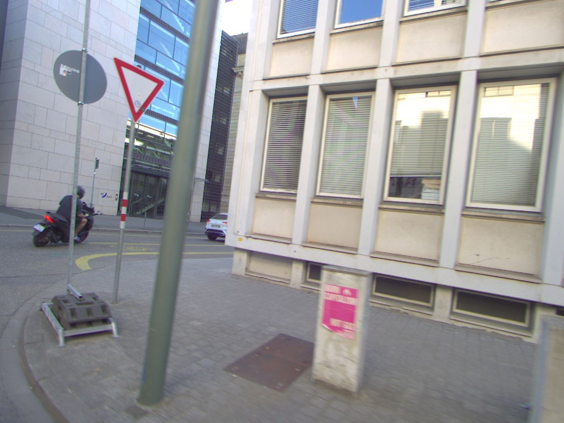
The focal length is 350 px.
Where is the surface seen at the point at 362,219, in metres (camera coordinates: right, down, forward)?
(1.46, 0.14, 6.38)

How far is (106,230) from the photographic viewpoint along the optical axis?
52.9ft

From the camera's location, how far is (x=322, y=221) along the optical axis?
6813mm

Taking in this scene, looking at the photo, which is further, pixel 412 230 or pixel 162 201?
pixel 162 201

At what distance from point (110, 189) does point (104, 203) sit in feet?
3.42

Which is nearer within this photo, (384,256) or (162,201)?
(384,256)

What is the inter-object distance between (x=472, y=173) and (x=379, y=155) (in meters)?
1.46

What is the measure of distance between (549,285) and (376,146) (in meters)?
3.17

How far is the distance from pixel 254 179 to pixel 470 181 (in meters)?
3.98

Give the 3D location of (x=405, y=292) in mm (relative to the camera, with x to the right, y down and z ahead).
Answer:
(2135, 1359, 6131)

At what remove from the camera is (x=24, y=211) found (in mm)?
18006

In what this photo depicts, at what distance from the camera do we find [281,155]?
774cm

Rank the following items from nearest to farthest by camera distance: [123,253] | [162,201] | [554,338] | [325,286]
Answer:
1. [554,338]
2. [325,286]
3. [123,253]
4. [162,201]

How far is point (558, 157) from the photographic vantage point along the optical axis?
5.14 metres

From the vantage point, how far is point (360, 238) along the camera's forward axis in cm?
642

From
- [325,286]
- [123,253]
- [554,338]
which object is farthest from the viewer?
[123,253]

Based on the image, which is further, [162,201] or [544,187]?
[162,201]

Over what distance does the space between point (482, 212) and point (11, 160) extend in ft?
73.8

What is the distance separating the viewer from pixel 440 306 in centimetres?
570

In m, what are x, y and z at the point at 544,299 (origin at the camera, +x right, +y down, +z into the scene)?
(3.65, 1.19, 5.02)

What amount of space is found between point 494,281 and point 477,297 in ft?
1.48

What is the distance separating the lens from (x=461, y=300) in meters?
5.71

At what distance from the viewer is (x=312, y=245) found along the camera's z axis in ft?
22.0
